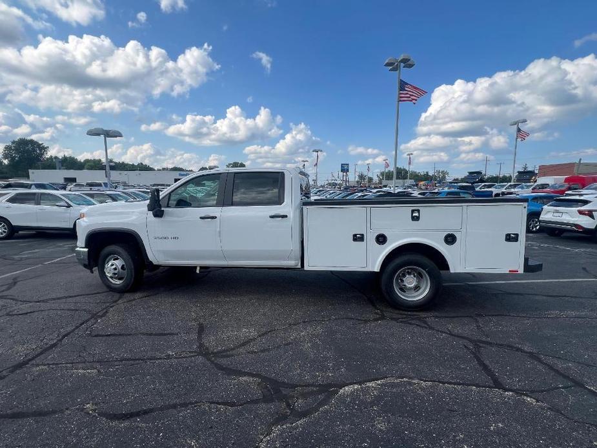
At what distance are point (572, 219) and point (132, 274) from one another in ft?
41.6

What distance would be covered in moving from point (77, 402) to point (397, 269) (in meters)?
3.85

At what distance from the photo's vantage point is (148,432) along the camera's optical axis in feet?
8.11

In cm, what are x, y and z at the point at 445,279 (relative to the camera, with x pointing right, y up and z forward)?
(289, -110, 647)

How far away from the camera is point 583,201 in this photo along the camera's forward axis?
10.5 metres

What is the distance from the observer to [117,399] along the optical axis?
2834 mm

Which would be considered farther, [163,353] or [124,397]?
[163,353]

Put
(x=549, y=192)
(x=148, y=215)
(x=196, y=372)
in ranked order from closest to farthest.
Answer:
(x=196, y=372) → (x=148, y=215) → (x=549, y=192)

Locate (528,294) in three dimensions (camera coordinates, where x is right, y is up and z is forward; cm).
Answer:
(390, -120, 557)

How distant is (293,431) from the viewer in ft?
8.10

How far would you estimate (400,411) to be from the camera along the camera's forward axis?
268cm

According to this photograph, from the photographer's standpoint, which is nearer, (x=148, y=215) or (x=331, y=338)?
(x=331, y=338)

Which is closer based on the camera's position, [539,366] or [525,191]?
[539,366]

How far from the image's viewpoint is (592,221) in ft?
33.5

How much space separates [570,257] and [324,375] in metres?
8.61

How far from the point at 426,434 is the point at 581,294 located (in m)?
4.99

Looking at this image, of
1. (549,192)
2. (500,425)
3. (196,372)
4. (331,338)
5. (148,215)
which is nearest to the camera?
(500,425)

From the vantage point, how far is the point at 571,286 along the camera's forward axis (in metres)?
6.01

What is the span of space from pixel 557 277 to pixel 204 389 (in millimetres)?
7072

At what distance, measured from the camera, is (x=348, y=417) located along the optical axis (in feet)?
8.57

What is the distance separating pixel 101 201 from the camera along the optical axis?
14391 millimetres

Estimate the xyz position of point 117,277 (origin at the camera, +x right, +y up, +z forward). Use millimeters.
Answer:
(-3040, -893, 5500)

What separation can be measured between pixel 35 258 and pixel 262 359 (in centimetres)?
844
